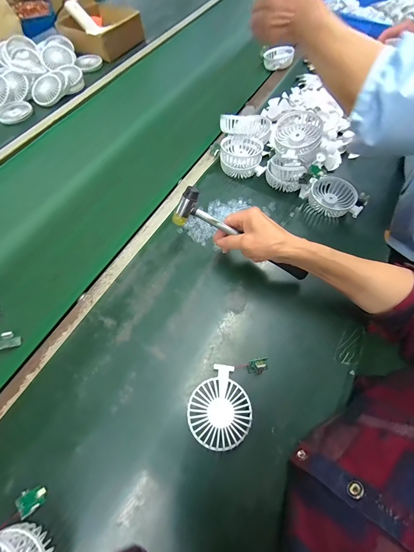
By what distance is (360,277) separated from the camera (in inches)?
13.48

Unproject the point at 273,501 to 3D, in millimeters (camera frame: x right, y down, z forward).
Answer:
(82, 278, 306)

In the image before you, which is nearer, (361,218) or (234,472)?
(234,472)

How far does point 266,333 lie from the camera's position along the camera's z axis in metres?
0.40

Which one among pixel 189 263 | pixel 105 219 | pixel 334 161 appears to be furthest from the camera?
pixel 105 219

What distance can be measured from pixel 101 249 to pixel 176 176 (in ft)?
1.08

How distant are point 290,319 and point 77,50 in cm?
101.7

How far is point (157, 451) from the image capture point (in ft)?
1.09

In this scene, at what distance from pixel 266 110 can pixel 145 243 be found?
48.2 centimetres

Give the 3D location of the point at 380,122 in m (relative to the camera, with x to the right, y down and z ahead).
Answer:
(0.240, -0.212, 0.344)

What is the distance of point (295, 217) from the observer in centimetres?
50.9

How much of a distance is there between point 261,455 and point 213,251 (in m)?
0.32

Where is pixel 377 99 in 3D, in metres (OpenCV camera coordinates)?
(0.221, -0.227, 0.322)

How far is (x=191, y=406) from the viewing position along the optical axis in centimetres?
33.5

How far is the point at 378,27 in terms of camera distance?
0.78 m

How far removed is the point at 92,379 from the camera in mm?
365

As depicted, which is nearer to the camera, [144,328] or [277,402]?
[277,402]

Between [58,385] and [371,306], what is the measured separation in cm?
46.6

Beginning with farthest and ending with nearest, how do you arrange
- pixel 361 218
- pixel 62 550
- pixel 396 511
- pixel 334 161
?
pixel 334 161
pixel 361 218
pixel 62 550
pixel 396 511

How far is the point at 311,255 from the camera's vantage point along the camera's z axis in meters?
0.35

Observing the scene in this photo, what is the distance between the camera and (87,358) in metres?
0.38

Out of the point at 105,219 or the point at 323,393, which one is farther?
the point at 105,219

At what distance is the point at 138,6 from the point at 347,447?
5.828ft
